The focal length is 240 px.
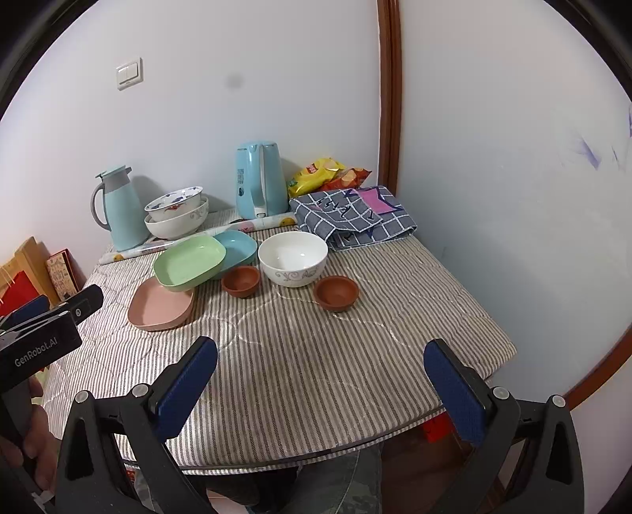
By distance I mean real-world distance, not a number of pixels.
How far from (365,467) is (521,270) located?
1.561 ft

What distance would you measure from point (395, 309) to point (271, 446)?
11.02 inches

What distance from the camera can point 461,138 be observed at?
45.2 cm

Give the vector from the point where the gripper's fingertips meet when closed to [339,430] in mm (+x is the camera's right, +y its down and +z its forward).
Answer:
(20, 154, 111)

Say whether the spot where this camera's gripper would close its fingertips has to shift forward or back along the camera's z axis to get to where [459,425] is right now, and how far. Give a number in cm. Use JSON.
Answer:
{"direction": "back", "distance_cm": 6.3}

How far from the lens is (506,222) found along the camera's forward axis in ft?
1.298

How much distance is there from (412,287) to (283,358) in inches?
10.39

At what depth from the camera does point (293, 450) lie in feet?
0.722

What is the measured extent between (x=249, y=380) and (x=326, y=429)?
0.119 metres

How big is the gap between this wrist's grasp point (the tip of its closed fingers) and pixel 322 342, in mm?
222

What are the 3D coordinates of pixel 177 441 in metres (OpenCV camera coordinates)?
(-0.179, 0.215, 0.207)

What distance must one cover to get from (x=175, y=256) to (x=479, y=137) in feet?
2.323

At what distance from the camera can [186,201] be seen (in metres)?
0.527

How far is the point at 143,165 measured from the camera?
554 millimetres

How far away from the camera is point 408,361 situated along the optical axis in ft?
1.022

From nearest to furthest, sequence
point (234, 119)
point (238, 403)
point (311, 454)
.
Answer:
1. point (311, 454)
2. point (238, 403)
3. point (234, 119)

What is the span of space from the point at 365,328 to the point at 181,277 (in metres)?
0.343

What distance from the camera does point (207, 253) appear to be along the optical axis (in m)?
0.450

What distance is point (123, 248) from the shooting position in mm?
538

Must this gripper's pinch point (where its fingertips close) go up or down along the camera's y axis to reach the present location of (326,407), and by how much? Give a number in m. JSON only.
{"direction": "down", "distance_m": 0.133}

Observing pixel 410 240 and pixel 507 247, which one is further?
pixel 410 240

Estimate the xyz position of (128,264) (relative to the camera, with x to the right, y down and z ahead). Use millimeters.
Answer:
(-511, -12, 498)

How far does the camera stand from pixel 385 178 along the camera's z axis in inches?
31.56

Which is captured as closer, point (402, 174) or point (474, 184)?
point (474, 184)

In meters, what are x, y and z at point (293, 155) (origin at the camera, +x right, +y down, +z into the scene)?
(-0.085, -0.355, 0.701)

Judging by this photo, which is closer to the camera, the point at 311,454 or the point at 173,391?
the point at 173,391

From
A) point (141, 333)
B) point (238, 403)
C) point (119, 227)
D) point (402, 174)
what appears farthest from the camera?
point (402, 174)
